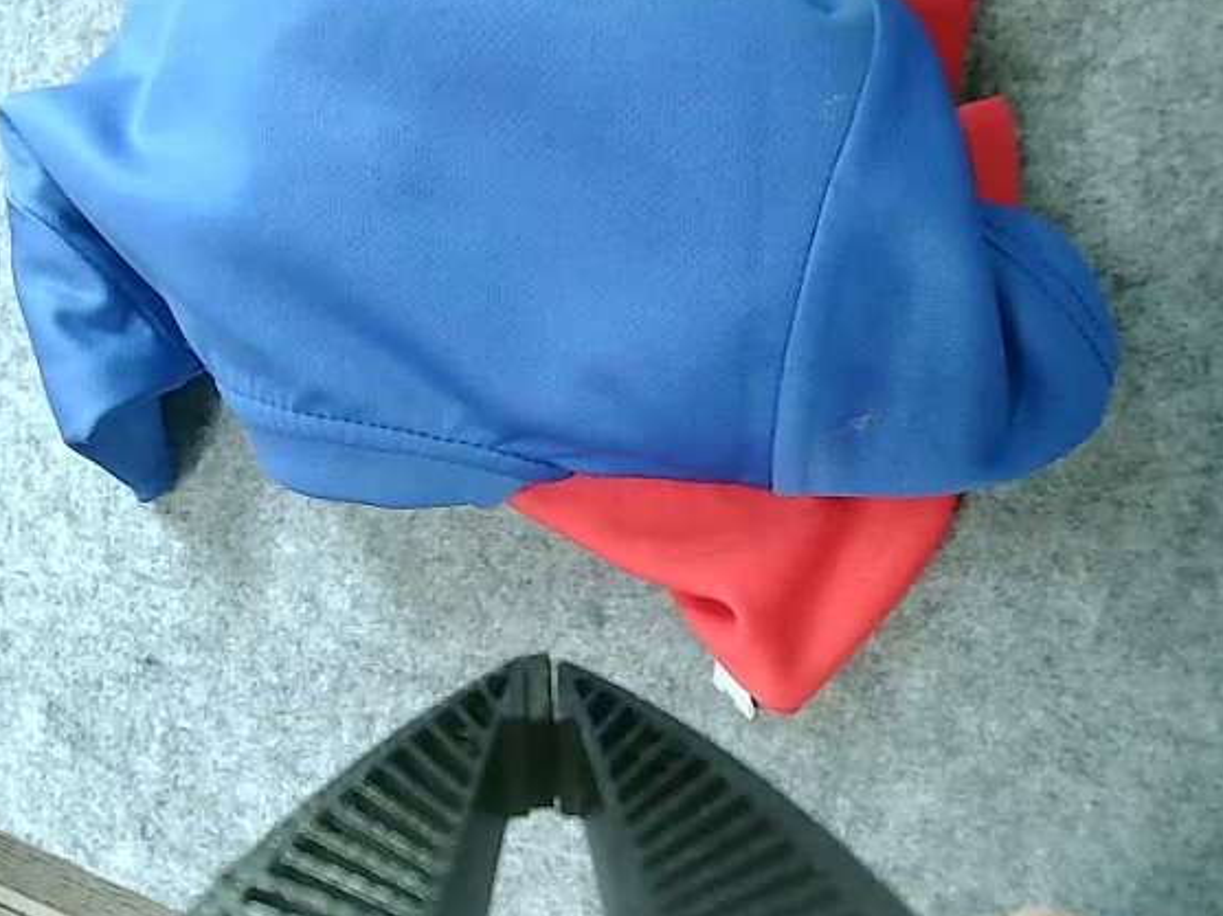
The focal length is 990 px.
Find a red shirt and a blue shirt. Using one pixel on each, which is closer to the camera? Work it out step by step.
Red shirt: at (806, 581), depth: about 23.6 cm
Blue shirt: at (545, 231), depth: about 19.8 cm
Compare the depths: 19.8 < 23.6
Answer: blue shirt
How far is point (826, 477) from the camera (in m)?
0.223
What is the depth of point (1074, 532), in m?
0.239
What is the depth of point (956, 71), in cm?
23.1
